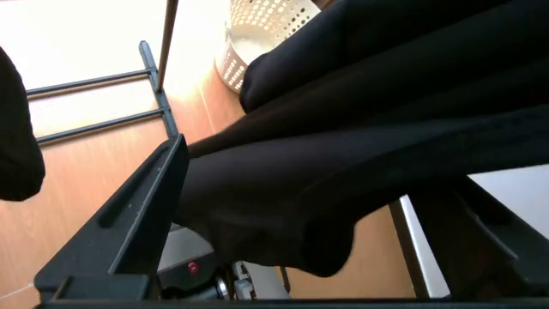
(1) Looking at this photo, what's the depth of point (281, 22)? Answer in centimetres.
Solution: 116.7 centimetres
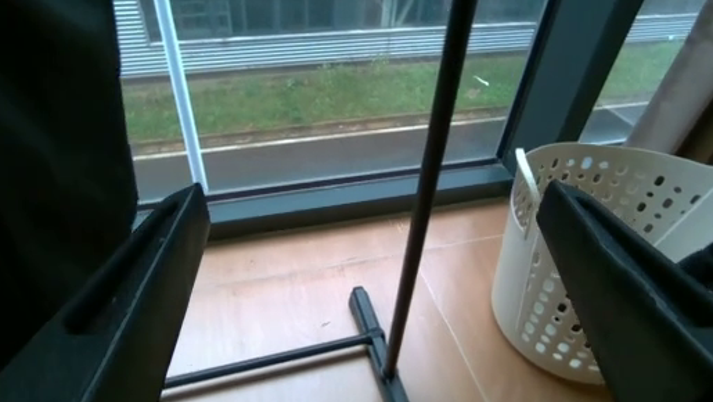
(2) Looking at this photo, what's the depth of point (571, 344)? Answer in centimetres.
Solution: 59.7 centimetres
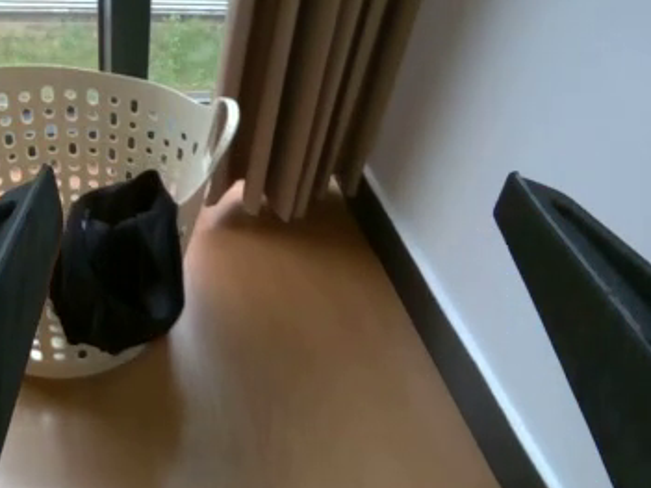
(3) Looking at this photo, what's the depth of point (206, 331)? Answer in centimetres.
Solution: 108.7 centimetres
